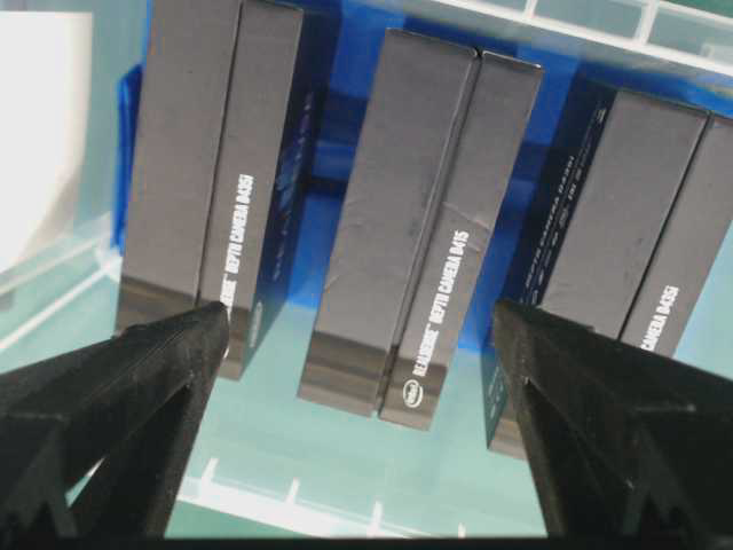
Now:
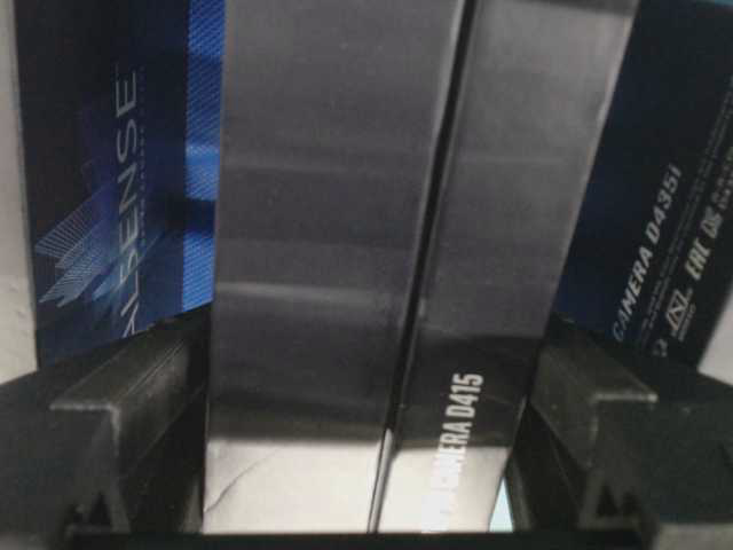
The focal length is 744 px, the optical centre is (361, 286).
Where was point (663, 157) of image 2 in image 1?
[569, 154]
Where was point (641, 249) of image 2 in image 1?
[556, 198]
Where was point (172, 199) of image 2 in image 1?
[308, 167]
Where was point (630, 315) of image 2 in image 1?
[548, 230]
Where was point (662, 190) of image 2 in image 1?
[567, 169]
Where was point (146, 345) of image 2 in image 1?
on the gripper
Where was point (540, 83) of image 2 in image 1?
[505, 104]
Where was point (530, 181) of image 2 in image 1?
[499, 145]
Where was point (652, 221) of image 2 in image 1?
[561, 184]
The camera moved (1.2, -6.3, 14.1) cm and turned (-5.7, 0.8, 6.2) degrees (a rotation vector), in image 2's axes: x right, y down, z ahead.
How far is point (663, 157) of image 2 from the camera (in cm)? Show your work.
Same point in image 1: (569, 154)
Lens distortion: small
Corrected for the turn = (569, 154) rotated by (5.7, -0.8, -6.2) degrees = (543, 55)
Disparity in x = 543 - 663 = -120 px
Pixels from centre = 543 - 361 = 182 px
Depth = (focal length * move right - pixels from centre * move ahead) / disparity = (744 * 1.2 - 182 * 14.1) / (-120) = (892.8 - 2566.2) / (-120) = -1673.4 / (-120) = 13.9 cm
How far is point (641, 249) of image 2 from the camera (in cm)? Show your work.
Same point in image 1: (556, 198)
Lens distortion: small
Corrected for the turn = (556, 198) rotated by (5.7, -0.8, -6.2) degrees = (534, 102)
Disparity in y = 102 - 249 = -147 px
Pixels from centre = 102 - 286 = -184 px
Depth = (focal length * move down - pixels from centre * move ahead) / disparity = (744 * (-6.3) - (-184) * 14.1) / (-147) = (-4687.2 - (-2594.4)) / (-147) = -2092.8 / (-147) = 14.2 cm
